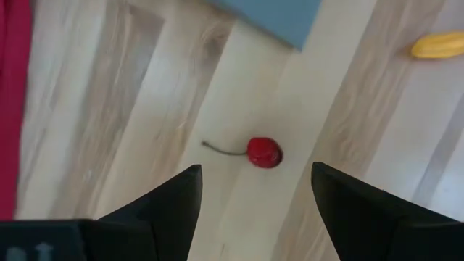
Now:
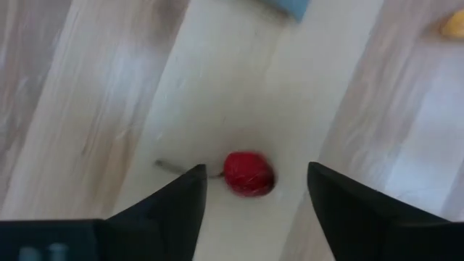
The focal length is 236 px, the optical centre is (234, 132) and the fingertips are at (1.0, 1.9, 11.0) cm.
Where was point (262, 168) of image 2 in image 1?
[273, 148]
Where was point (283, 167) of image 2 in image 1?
[288, 149]
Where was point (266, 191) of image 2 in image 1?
[275, 164]
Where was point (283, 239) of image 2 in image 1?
[288, 202]
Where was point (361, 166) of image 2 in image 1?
[348, 152]
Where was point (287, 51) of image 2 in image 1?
[292, 70]
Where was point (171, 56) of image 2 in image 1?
[215, 74]
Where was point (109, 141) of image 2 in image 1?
[173, 130]
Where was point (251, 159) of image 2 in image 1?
[266, 141]
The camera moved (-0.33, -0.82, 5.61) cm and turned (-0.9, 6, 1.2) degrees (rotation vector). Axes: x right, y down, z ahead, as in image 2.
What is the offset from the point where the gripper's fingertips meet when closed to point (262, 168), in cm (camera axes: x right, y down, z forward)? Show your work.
In image 1: (273, 148)
Lens distortion: small, but the parallax is too slight for a reliable depth
Estimated depth ~ 10.6 cm
Right of the camera = (x - centre x) * depth / focal length = (262 - 234) * 10.6 / 236 = 1.3 cm
Down from the camera = (y - centre y) * depth / focal length = (168 - 132) * 10.6 / 236 = 1.6 cm
Offset = (right, down, depth) - fingertips = (1.3, 1.6, 10.6) - (1.0, 1.9, 11.0) = (0.3, -0.3, -0.4) cm
If I closed now, would that point be between the fingertips? yes
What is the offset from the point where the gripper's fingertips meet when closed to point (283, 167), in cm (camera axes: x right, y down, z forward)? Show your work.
In image 1: (288, 149)
Lens distortion: small
Without the rotation = (288, 149) rotated by (0.9, -6, -1.2) degrees = (263, 144)
Disparity in y = 144 - 167 = -23 px
Pixels from centre = 144 - 132 = 12 px
Depth = (focal length * move down - pixels from centre * move ahead) / disparity = (236 * (-0.82) - 12 * 5.61) / (-23) = (-193.52 - 67.32) / (-23) = -260.84 / (-23) = 11.3 cm
Right of the camera = (x - centre x) * depth / focal length = (283 - 234) * 11.3 / 236 = 2.3 cm
Down from the camera = (y - centre y) * depth / focal length = (167 - 132) * 11.3 / 236 = 1.7 cm
Offset = (right, down, depth) - fingertips = (2.3, 1.7, 11.3) - (1.0, 1.9, 11.0) = (1.3, -0.2, 0.3) cm
If I closed now, would that point be between the fingertips? yes
